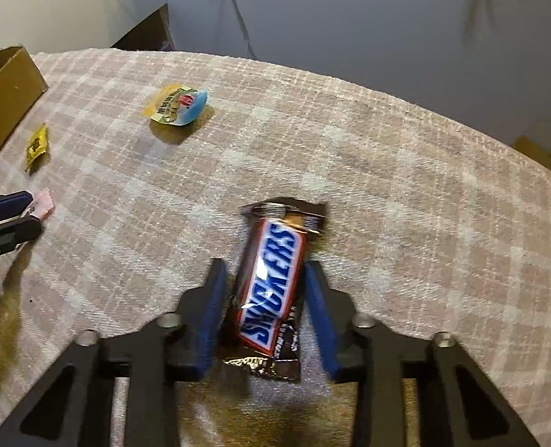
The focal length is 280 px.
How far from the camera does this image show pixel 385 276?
4.95 inches

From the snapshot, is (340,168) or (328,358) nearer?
(328,358)

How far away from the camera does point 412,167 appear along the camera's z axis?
0.15 meters

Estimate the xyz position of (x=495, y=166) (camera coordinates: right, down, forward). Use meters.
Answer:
(0.155, -0.035, 0.147)

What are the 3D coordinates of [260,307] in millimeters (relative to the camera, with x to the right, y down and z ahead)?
(-6, 33, 105)

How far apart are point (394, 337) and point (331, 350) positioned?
19 mm

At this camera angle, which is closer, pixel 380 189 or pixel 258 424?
pixel 258 424

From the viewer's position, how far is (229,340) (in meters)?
0.11

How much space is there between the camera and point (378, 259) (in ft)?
0.42

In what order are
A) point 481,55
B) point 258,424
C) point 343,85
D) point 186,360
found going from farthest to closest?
point 481,55, point 343,85, point 258,424, point 186,360

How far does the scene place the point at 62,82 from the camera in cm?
20.1

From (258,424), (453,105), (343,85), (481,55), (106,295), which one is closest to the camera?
(258,424)

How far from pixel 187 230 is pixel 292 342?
0.247 ft

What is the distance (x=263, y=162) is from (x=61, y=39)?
522 millimetres

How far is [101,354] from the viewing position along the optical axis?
0.06 meters

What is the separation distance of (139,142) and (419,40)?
0.55 meters

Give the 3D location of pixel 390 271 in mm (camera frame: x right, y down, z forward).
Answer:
(56, 24, 126)

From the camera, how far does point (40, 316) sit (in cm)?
11.7

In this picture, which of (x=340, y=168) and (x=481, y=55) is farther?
(x=481, y=55)

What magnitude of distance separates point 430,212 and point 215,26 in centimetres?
68.2

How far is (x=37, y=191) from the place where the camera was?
5.91 inches

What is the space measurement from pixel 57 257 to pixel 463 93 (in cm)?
70.9

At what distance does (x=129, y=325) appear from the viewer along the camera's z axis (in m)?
0.12
